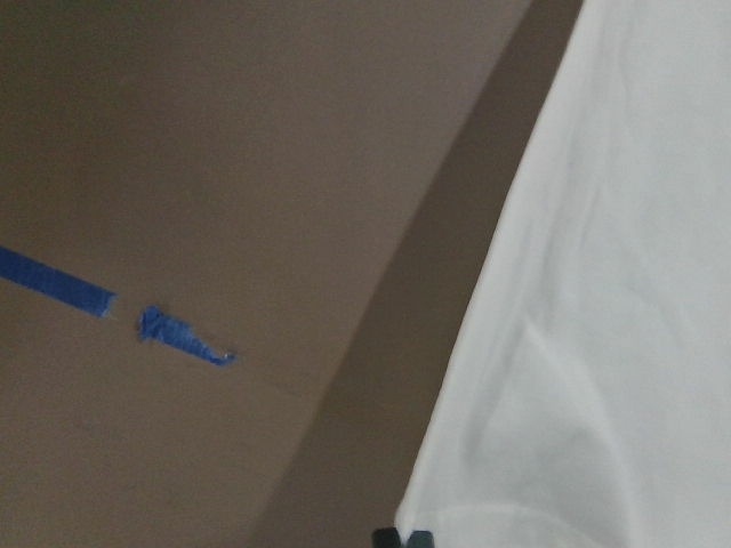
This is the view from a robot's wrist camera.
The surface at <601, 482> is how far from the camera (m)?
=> Somewhere near 0.207 m.
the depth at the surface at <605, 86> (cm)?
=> Approximately 20.5 cm.
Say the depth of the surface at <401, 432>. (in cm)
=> About 20.1 cm.
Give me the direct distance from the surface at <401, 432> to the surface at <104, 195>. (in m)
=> roughly 0.138 m
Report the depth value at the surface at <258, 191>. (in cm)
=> About 19.3 cm.
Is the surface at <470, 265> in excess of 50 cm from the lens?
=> nope
